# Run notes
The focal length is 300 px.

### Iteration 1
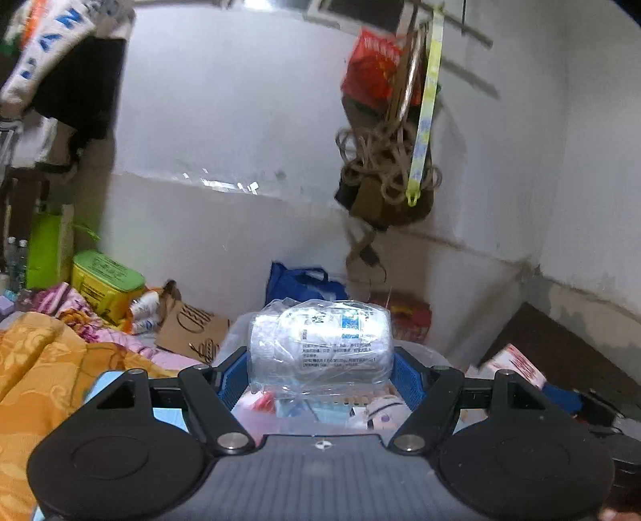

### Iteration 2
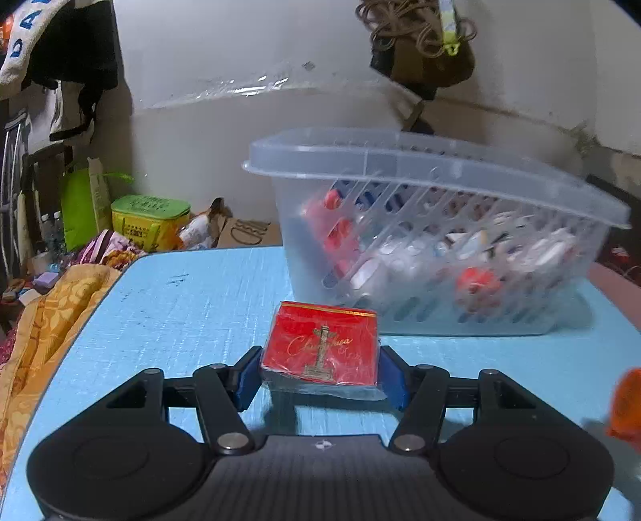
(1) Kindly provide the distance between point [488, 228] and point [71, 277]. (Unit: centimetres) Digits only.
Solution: 89.5
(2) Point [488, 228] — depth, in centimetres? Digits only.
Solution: 14.9
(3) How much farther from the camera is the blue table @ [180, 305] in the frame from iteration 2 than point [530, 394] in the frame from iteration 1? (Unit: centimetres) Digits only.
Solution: 16.7
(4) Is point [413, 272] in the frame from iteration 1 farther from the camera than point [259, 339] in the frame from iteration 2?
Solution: Yes
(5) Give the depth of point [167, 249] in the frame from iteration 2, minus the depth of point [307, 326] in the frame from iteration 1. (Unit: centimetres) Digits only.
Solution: 73.2
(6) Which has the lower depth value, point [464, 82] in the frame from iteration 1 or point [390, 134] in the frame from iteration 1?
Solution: point [390, 134] in the frame from iteration 1
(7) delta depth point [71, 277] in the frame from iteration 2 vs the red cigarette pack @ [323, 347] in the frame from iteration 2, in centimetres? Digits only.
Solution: 46.3
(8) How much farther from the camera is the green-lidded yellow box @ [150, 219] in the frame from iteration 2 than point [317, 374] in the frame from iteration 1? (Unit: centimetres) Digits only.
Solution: 67.2
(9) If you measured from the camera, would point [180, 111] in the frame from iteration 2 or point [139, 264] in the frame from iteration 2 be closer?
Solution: point [139, 264] in the frame from iteration 2
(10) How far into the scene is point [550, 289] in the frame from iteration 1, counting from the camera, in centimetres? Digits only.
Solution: 103.4
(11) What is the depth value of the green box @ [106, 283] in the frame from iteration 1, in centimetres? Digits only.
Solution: 78.7
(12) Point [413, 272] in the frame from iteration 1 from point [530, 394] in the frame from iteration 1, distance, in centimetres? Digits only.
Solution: 104.1
